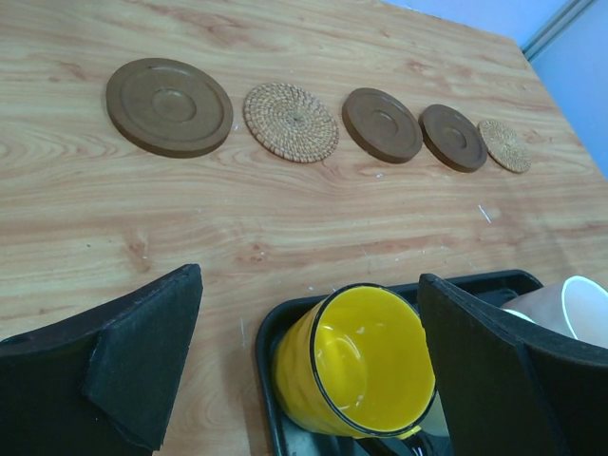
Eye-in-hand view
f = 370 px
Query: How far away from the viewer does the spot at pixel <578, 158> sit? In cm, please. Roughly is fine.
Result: about 66cm
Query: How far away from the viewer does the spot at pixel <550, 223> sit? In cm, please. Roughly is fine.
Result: about 52cm
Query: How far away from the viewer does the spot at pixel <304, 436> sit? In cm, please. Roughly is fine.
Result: about 26cm
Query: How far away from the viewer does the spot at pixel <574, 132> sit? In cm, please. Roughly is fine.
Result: about 70cm
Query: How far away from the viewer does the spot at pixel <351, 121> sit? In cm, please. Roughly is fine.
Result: about 43cm
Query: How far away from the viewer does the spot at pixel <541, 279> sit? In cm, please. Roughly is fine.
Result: about 45cm
